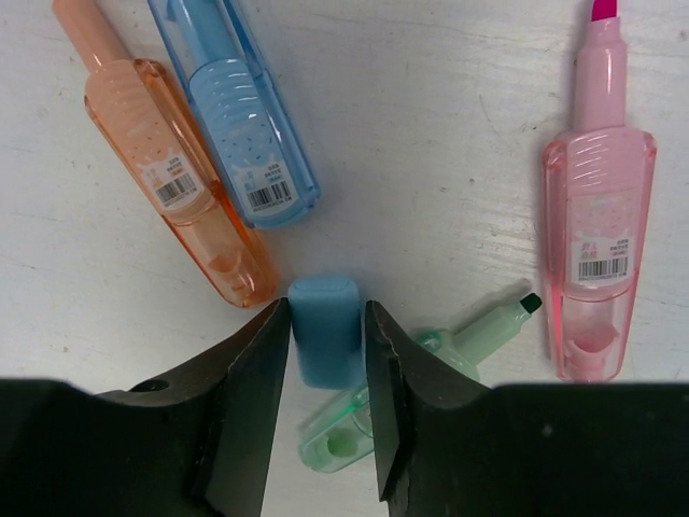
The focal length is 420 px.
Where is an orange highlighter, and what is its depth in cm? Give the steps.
Location: (137, 108)
Opposite edges: (129, 170), (197, 128)
Size in the image = √((197 − 129)² + (170 − 128)²) = 80 px
Physical size ≈ 2.5 cm
Distance = focal length × physical size / size in the image = 420 × 2.5 / 80 = 13.1 cm
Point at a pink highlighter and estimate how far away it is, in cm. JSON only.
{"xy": [599, 164], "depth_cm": 10.9}
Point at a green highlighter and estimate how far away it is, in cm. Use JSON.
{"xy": [336, 436], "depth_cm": 17.1}
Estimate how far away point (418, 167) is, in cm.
12.9
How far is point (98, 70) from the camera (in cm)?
12.0
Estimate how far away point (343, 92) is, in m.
0.123
